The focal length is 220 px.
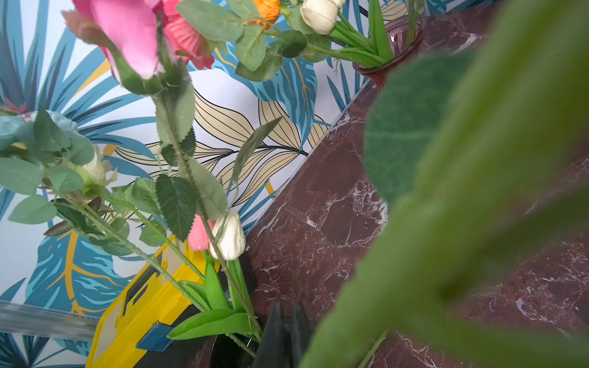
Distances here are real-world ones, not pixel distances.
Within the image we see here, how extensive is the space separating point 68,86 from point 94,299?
0.456 metres

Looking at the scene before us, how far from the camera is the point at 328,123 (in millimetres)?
693

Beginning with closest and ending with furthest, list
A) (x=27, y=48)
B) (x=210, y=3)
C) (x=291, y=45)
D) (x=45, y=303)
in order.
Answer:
(x=210, y=3)
(x=291, y=45)
(x=27, y=48)
(x=45, y=303)

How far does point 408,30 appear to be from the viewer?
0.305 metres

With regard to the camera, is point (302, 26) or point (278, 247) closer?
point (302, 26)

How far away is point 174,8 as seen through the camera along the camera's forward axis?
0.642 feet

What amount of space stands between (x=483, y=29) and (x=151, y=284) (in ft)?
2.919

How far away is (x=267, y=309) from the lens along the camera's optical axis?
1.534 ft

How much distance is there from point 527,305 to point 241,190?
0.563 metres

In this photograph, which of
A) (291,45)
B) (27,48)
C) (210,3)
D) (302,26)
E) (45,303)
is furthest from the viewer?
(45,303)

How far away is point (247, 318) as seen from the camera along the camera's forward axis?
0.238m

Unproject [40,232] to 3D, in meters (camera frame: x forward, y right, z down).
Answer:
(0.427, -0.514, 0.091)

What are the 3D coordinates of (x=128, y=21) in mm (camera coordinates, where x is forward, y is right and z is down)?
(124, -97, -88)

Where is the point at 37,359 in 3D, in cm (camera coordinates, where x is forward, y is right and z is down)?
(42.5, -51.9, 33.1)

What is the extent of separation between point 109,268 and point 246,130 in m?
0.458

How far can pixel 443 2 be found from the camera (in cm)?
64.7

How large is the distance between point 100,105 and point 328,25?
442 millimetres

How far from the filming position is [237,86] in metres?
0.528

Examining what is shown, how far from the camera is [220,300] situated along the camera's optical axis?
0.243 metres

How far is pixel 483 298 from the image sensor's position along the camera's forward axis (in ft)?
0.952

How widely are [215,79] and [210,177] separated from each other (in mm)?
396

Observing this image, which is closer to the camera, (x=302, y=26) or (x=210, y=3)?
(x=210, y=3)

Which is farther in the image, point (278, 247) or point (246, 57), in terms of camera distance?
point (278, 247)
